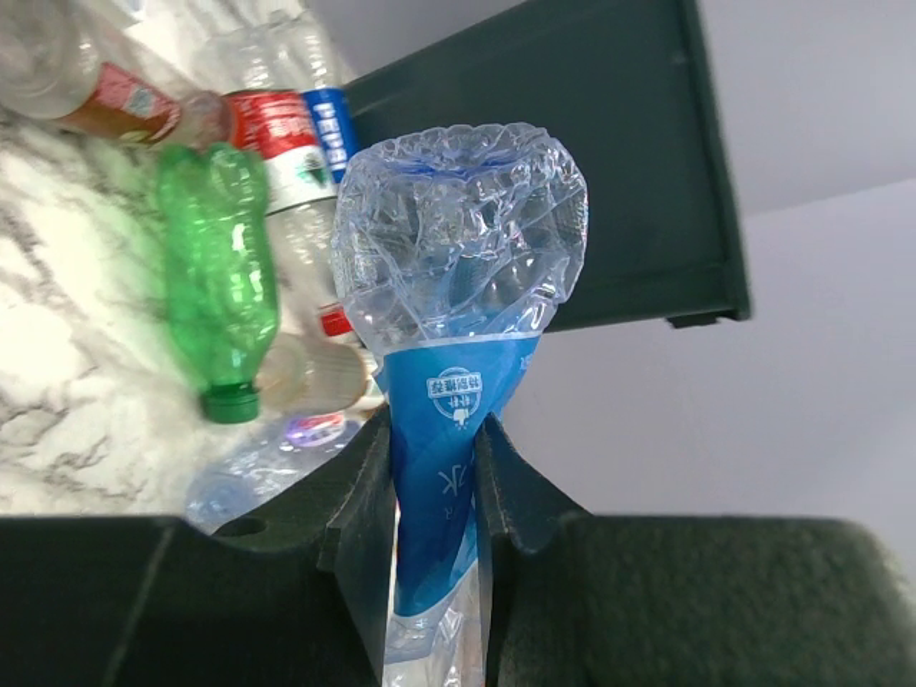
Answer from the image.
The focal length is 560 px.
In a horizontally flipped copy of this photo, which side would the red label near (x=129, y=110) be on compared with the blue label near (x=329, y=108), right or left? Right
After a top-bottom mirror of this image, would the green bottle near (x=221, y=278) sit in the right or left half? Left
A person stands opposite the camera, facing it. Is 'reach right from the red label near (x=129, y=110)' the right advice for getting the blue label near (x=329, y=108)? No
